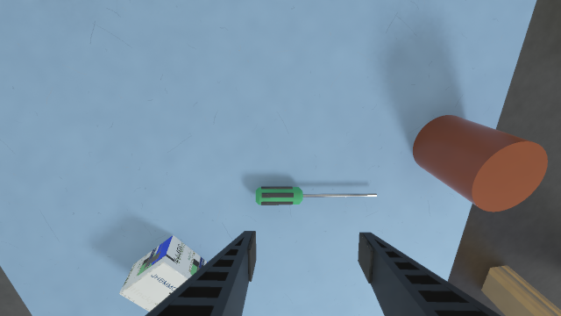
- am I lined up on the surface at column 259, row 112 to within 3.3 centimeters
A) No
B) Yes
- A)
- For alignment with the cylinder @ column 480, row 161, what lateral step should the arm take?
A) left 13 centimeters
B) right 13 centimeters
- B)
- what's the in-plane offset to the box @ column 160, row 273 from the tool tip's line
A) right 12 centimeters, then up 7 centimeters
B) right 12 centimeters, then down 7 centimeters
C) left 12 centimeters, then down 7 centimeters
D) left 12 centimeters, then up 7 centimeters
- C)
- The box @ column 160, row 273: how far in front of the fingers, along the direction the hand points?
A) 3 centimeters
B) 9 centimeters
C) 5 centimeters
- B)
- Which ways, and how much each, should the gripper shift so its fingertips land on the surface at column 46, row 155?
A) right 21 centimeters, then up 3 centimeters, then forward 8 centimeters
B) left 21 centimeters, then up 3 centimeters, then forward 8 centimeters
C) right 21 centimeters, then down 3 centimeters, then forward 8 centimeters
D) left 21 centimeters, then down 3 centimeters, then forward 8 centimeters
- B)
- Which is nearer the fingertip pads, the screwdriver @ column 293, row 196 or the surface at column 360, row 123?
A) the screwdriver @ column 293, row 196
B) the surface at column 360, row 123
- A)
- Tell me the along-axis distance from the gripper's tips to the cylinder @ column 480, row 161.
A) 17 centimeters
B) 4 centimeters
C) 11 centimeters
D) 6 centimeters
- D)
